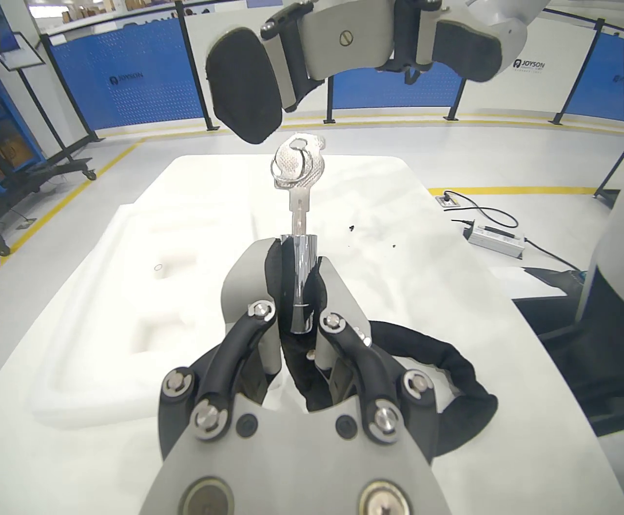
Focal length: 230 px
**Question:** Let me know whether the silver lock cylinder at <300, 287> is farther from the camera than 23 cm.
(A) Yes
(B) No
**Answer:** (B)

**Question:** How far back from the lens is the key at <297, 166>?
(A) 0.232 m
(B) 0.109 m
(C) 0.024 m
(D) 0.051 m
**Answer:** (B)

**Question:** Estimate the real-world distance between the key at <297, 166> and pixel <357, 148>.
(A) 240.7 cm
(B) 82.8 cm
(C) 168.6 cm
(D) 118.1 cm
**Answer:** (A)

